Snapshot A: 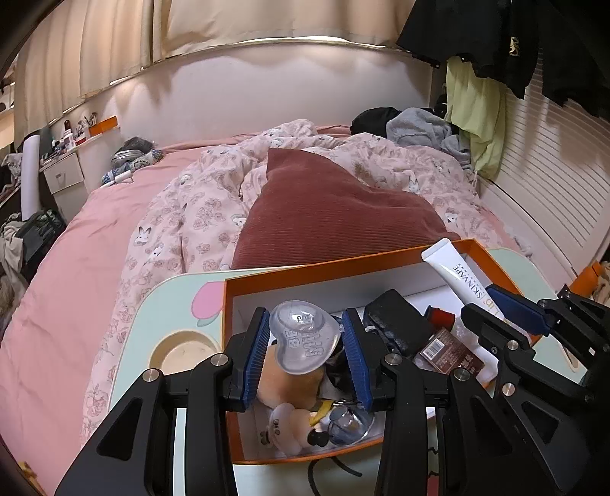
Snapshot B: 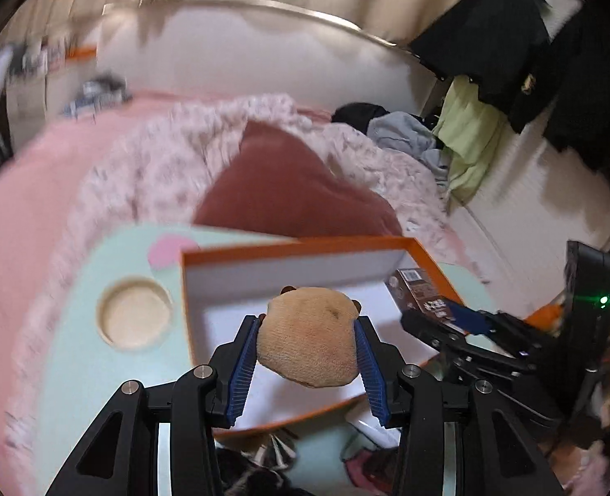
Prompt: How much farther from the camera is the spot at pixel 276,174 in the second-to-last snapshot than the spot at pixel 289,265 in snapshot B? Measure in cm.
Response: 14 centimetres

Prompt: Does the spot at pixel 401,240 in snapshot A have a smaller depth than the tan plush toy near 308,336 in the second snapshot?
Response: nope

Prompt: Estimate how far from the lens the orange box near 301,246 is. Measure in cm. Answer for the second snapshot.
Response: about 21 centimetres

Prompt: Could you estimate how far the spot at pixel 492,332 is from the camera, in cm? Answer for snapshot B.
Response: about 15 centimetres

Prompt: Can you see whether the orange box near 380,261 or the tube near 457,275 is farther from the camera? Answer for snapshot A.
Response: the orange box

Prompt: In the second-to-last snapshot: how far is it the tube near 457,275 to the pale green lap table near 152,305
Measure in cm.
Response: about 29 centimetres

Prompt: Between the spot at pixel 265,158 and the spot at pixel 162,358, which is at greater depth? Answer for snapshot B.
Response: the spot at pixel 265,158

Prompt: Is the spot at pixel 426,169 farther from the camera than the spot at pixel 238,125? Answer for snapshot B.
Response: yep

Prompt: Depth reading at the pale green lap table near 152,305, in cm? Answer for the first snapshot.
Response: about 22 centimetres

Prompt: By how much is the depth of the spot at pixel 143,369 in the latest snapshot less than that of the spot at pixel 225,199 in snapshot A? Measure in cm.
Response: 39 centimetres

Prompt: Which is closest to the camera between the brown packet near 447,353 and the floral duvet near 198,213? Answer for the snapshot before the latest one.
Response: the brown packet

